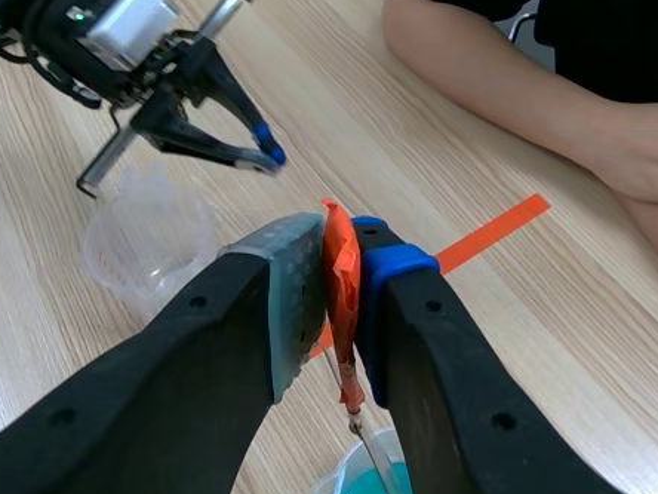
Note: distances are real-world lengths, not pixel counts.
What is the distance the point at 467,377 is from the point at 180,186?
0.526 m

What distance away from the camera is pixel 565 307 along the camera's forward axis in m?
0.472

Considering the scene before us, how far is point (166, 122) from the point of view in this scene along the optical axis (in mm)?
364

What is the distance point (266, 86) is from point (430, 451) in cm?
60.0

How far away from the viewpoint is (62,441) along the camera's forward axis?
0.064m

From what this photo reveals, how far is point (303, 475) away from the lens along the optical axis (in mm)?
425

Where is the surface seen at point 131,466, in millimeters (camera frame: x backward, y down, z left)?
(-70, 25, 23)

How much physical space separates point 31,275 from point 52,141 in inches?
6.15

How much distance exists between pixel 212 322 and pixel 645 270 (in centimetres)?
49.3

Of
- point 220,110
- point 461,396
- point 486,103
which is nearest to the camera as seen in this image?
point 461,396

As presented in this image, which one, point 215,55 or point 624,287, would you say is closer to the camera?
point 215,55

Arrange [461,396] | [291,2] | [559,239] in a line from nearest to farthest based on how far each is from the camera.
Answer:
[461,396] → [559,239] → [291,2]

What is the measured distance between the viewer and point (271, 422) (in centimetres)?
44.6

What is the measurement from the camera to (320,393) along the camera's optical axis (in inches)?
17.91

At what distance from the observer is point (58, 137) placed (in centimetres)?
61.7

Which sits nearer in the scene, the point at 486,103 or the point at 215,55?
the point at 215,55

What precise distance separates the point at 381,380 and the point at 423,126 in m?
0.510

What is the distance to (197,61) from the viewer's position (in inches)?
14.12

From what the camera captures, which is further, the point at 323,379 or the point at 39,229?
the point at 39,229

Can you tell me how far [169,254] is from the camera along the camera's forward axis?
1.737 feet

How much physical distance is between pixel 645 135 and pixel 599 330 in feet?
0.544

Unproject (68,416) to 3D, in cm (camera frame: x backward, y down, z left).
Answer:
(-6.8, 1.9, 2.9)

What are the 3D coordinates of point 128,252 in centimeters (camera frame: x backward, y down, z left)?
(-52.3, 0.5, 17.3)
